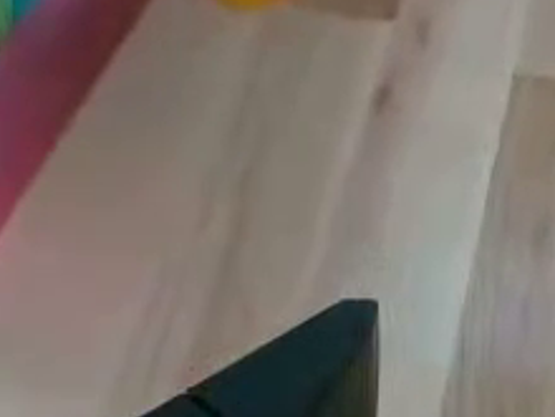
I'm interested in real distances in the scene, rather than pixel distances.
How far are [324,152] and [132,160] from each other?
0.207 ft

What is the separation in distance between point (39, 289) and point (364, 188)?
104mm

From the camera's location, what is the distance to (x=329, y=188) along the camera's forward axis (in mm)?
268

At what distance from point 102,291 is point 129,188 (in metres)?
0.04

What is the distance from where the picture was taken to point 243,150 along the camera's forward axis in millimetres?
279

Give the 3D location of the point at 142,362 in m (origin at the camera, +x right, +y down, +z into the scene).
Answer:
(-0.038, 0.045, 0.248)

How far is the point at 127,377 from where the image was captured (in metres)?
0.25

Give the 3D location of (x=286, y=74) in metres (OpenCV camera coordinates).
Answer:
(0.004, -0.047, 0.293)

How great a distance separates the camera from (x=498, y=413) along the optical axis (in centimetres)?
22.5

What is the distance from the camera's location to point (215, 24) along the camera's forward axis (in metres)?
0.31

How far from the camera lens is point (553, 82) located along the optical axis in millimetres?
279

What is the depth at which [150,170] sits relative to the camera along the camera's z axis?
0.28 metres

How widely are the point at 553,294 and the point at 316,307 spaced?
0.07 metres

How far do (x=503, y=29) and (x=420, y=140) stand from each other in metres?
0.06

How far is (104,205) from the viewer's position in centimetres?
27.5

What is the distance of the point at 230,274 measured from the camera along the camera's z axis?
0.26 meters

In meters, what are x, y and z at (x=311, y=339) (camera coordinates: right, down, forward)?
(0.004, 0.015, 0.091)

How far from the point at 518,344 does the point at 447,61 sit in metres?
0.11
